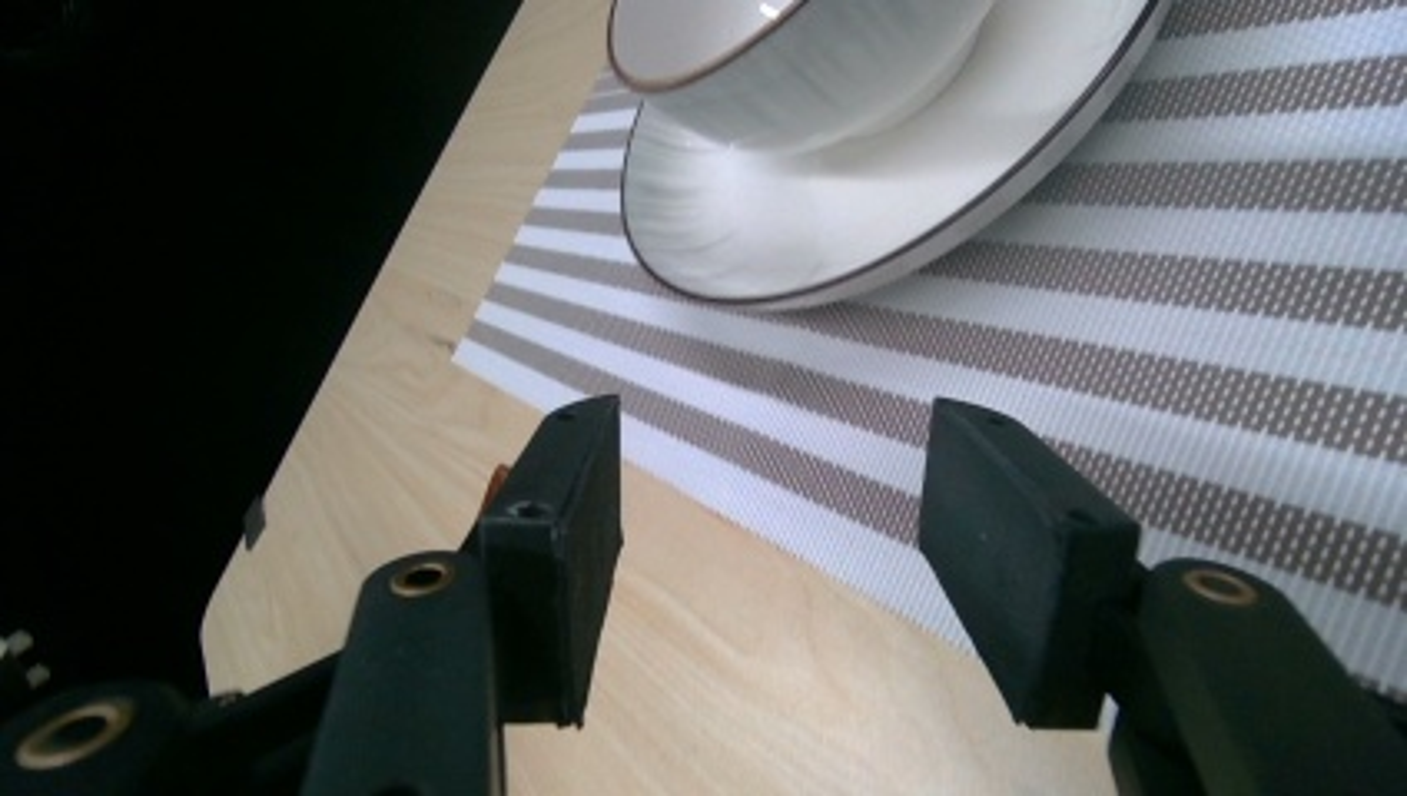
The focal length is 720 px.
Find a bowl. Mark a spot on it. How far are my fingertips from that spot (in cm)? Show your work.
Where the fingertips would meet: at (759, 439), depth ~ 11.2 cm
Bowl: at (784, 74), depth ~ 16.1 cm
Forward = object depth - fingertip depth = 16.1 - 11.2 = 4.9 cm
Right of the fingertips ~ 1.0 cm
Down from the fingertips ~ -7.9 cm
Distance = sqrt(forward**2 + right**2 + down**2) = sqrt(4.9**2 + 1.0**2 + (-7.9)**2) = 9.3 cm
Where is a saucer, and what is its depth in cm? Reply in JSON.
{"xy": [764, 230], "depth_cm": 23.4}
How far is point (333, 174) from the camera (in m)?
0.961
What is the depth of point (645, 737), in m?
0.200
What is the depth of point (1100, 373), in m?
0.152
